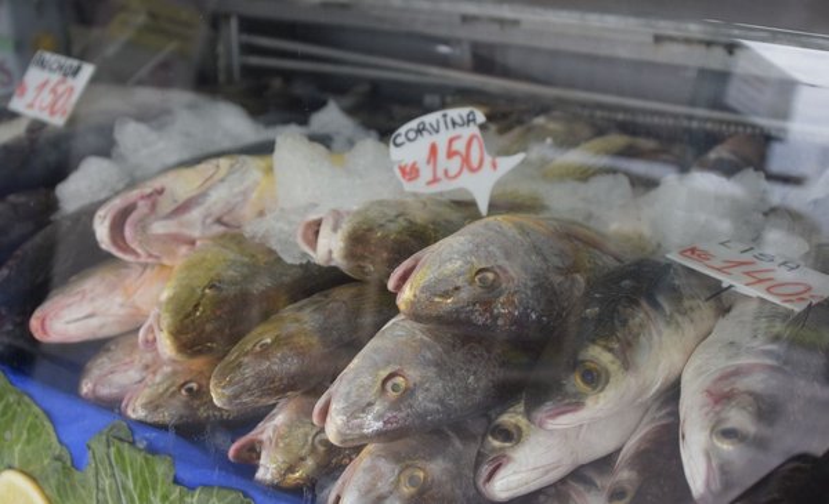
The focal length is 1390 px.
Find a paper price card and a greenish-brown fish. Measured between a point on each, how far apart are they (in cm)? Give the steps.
Paper price card: pixel (448, 155), depth: about 102.1 cm
Greenish-brown fish: pixel (388, 232), depth: about 97.2 cm
Offset across the image: about 7.1 cm
Depth offset = 102.1 - 97.2 = 4.9 cm
Distance = sqrt(offset across the image^2 + depth offset^2) = sqrt(7.1^2 + 4.9^2) = 8.6 cm
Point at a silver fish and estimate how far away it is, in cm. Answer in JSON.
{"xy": [419, 383], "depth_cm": 89.0}
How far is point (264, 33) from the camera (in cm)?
149.4
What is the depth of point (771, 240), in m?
0.918
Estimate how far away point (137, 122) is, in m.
1.308
